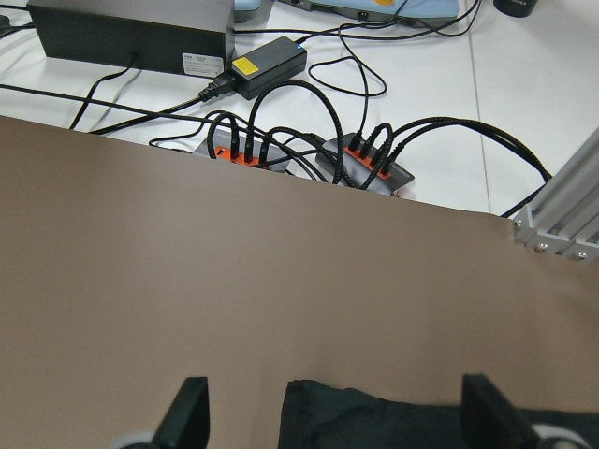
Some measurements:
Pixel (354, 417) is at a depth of 269 mm.
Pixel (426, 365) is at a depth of 298 mm.
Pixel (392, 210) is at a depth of 377 mm.
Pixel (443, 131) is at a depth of 551 mm.
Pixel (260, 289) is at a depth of 317 mm.
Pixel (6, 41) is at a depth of 527 mm.
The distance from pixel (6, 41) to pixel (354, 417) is 582 mm.
